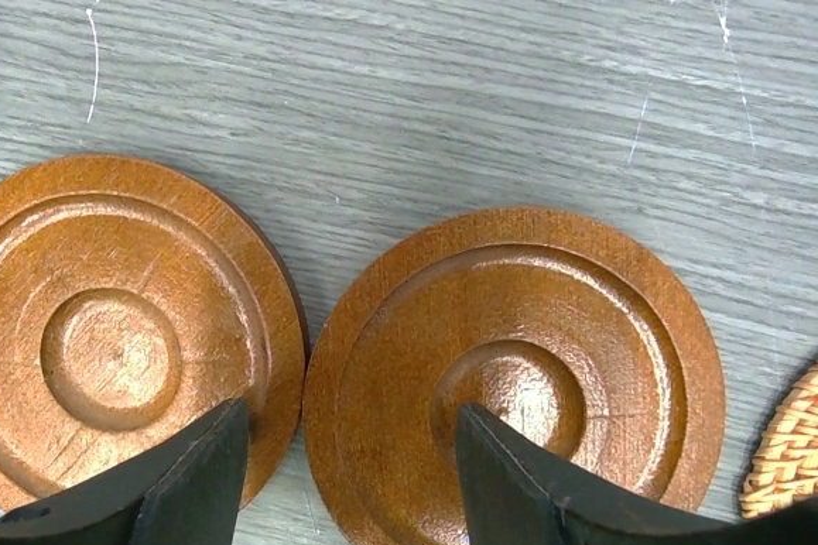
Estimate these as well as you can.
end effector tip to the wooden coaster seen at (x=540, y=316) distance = 0.06 m
